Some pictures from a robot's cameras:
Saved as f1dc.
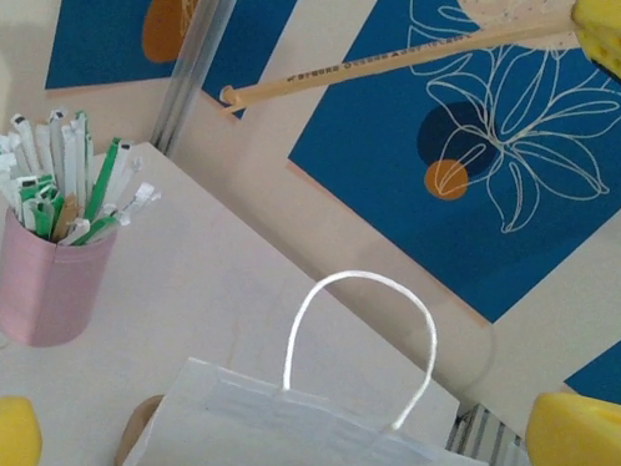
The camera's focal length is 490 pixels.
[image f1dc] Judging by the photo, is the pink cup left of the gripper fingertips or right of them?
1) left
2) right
1) left
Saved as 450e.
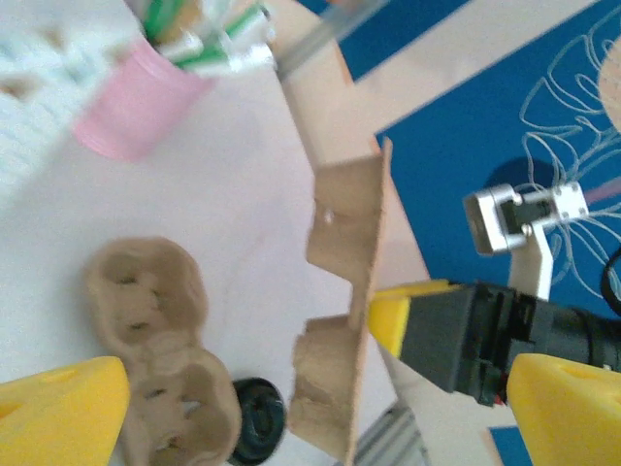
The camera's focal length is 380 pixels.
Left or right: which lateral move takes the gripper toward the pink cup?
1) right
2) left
2) left
